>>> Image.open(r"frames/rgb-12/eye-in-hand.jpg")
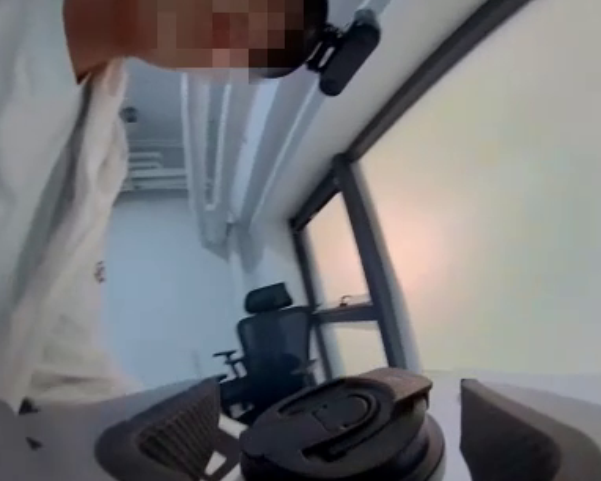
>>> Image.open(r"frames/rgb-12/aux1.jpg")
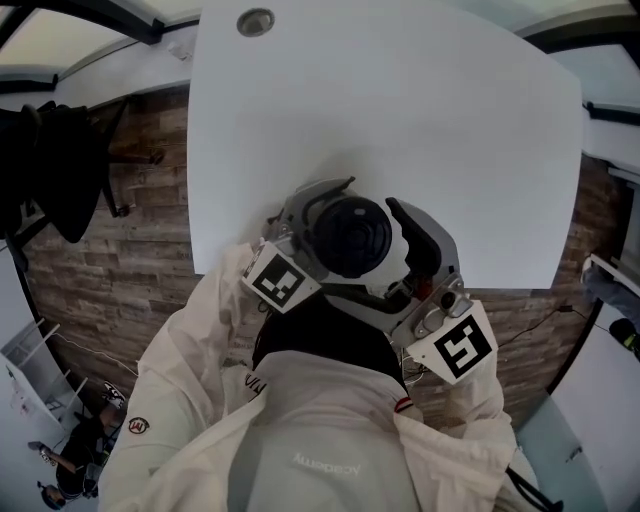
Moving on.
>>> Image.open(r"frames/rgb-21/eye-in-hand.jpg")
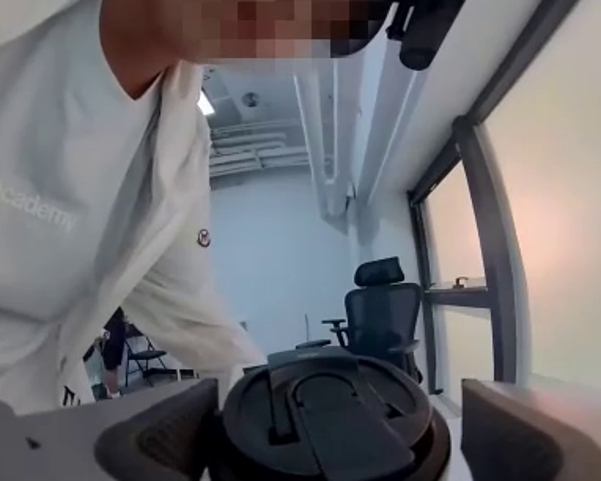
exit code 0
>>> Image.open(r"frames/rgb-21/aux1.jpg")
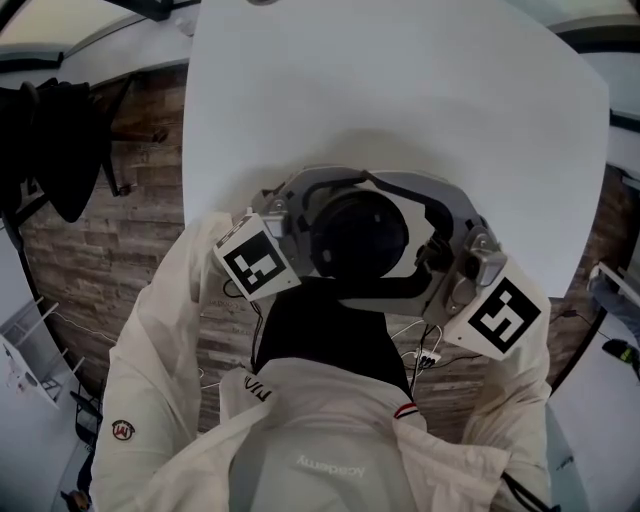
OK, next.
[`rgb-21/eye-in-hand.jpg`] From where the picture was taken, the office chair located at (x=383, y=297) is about 1.40 meters away.
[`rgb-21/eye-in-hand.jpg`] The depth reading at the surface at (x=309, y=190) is 3.22 meters.
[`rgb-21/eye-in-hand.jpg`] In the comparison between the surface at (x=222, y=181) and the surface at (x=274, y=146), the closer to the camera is the surface at (x=274, y=146).
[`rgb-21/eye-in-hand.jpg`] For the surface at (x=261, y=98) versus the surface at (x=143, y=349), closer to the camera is the surface at (x=261, y=98).
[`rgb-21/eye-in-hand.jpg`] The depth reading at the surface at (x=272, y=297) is 3.04 meters.
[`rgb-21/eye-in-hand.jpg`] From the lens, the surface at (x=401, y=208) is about 1.96 meters away.
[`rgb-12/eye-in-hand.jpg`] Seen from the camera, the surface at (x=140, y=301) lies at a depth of 2.50 meters.
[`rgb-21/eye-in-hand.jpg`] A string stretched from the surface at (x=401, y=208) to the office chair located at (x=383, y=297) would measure 0.93 meters.
